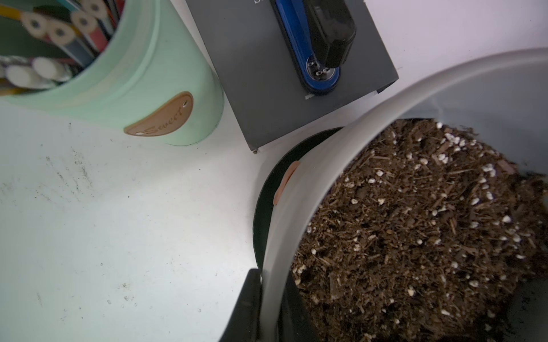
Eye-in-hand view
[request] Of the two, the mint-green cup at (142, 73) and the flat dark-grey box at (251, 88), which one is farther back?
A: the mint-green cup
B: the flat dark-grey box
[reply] B
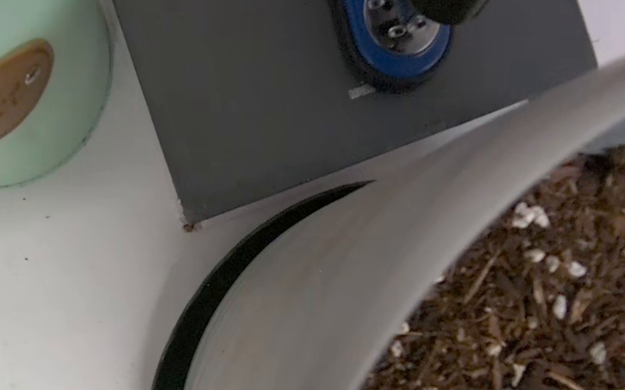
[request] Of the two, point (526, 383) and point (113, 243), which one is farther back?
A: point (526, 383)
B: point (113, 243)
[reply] B
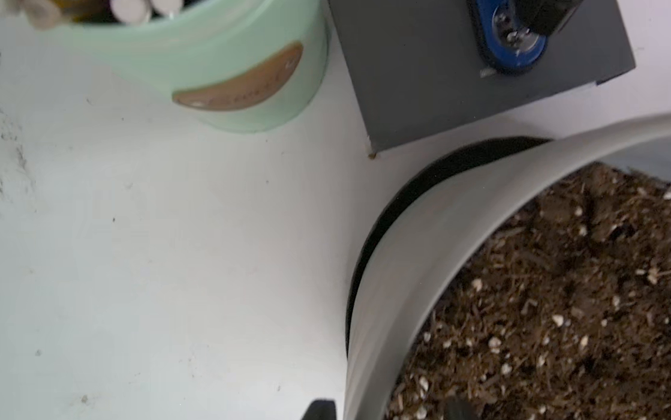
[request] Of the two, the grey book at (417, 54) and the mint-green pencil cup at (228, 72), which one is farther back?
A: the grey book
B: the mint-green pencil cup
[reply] A
